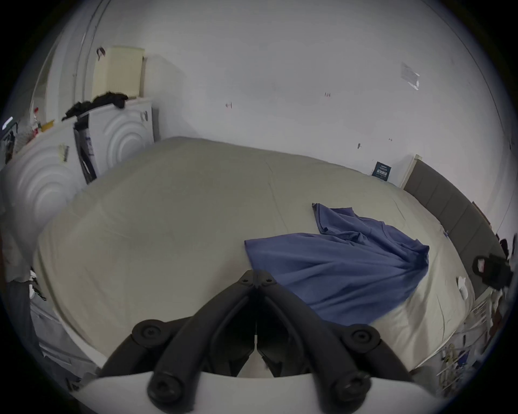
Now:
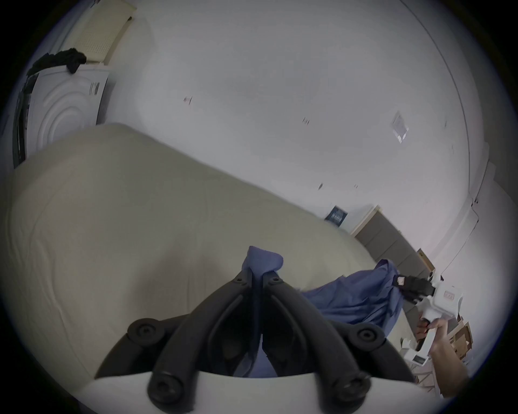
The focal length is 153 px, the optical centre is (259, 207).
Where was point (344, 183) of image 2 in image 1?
[379, 138]
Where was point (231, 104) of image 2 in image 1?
[261, 97]
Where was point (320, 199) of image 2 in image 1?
[362, 158]
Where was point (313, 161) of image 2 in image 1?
[344, 125]
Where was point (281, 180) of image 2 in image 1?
[322, 148]
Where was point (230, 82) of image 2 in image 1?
[254, 81]
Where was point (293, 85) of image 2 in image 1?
[304, 66]
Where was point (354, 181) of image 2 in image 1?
[387, 134]
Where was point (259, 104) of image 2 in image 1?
[283, 90]
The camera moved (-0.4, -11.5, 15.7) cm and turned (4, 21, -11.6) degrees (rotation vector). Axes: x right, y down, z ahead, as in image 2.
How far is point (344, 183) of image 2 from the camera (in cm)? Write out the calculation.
Same point in image 1: (379, 138)
Lens distortion: too large to triangulate
Depth ≈ 97.7 cm
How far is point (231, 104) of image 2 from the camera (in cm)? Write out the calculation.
Same point in image 1: (261, 97)
Lens distortion: too large to triangulate
Depth ≈ 66.4 cm
